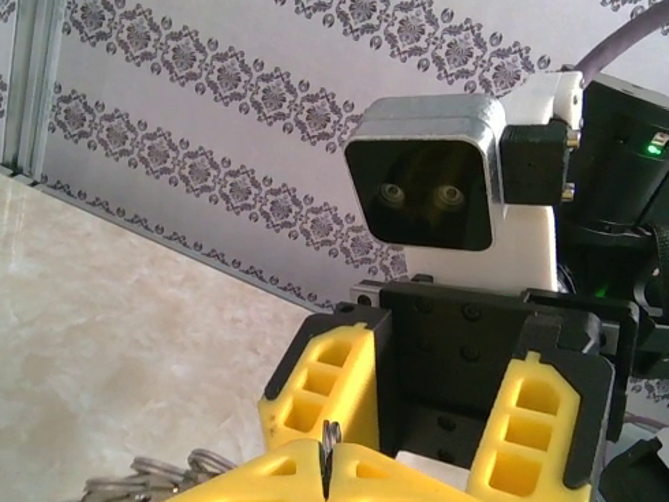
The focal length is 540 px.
Report the depth value at the surface at (167,328).
=> The depth is 54.7 cm.
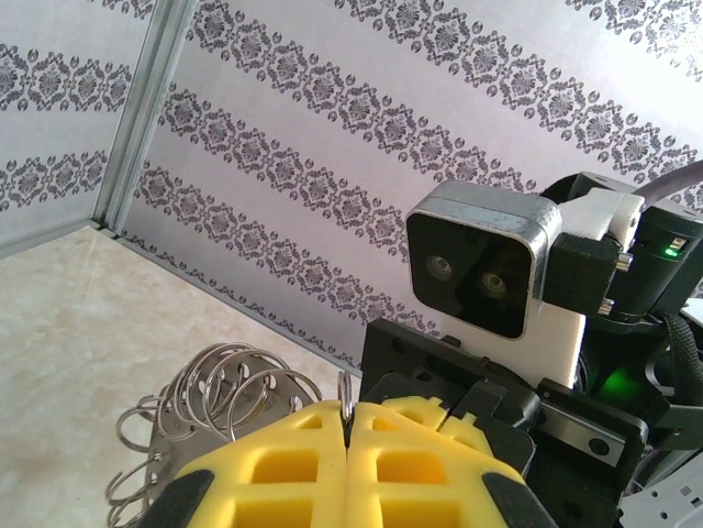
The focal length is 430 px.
Report the depth value at the surface at (449,168).
=> The depth is 62.9 cm.
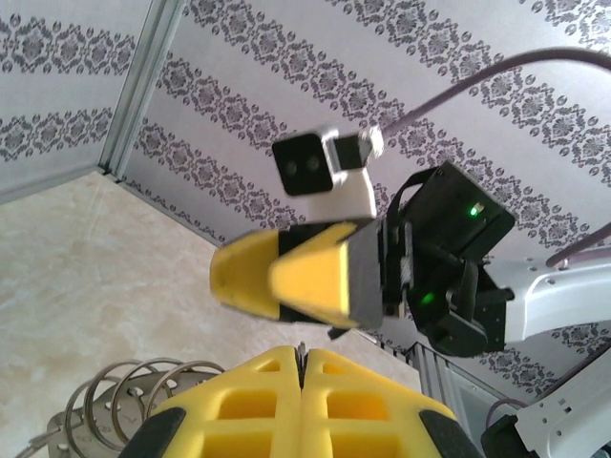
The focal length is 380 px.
Report the depth value at the surface at (420,257).
=> The depth is 28.8 cm.
